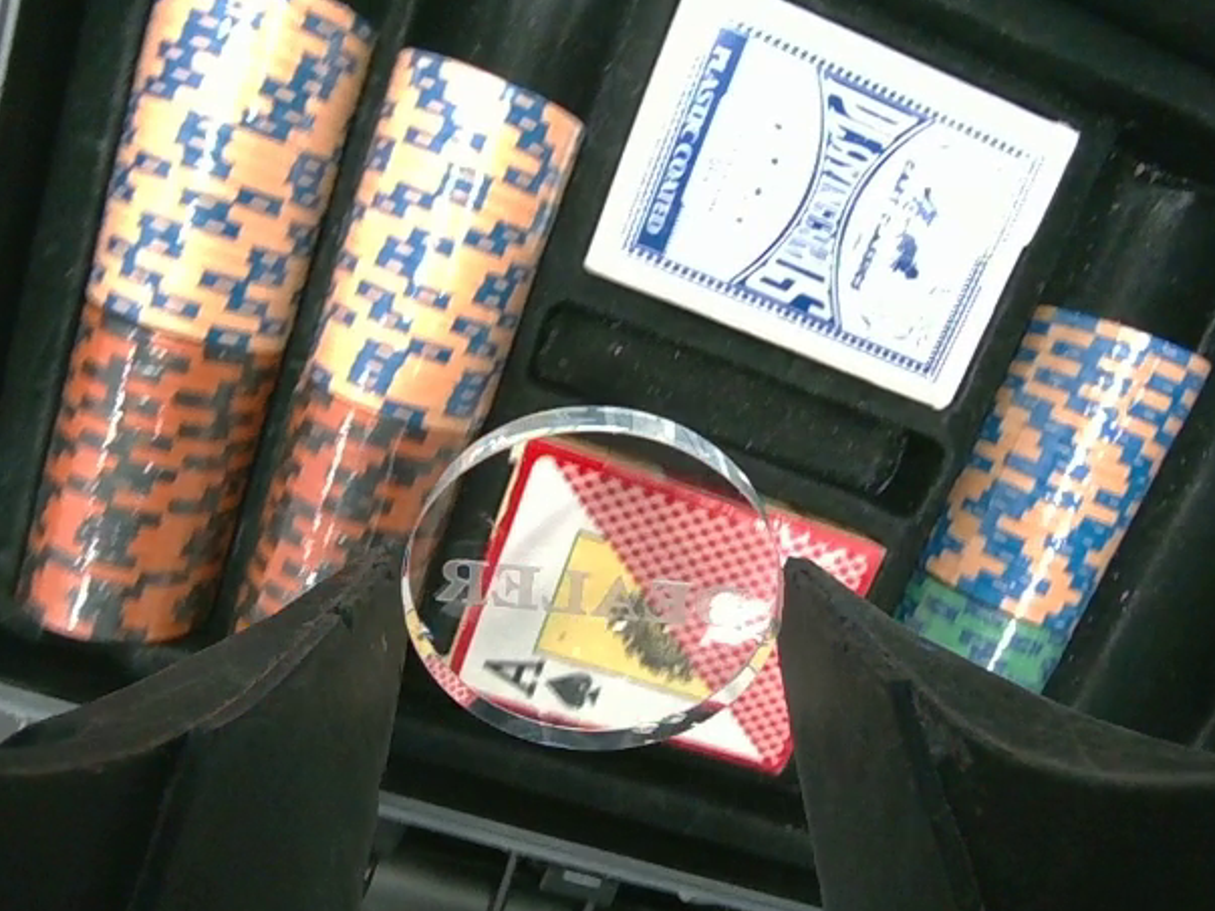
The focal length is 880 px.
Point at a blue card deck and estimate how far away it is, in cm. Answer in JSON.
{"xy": [831, 190], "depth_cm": 18.8}
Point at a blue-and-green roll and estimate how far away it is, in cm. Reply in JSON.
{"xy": [1056, 492], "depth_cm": 18.9}
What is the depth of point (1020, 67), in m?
0.18
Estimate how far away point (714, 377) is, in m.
0.21
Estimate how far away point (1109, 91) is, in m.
0.18
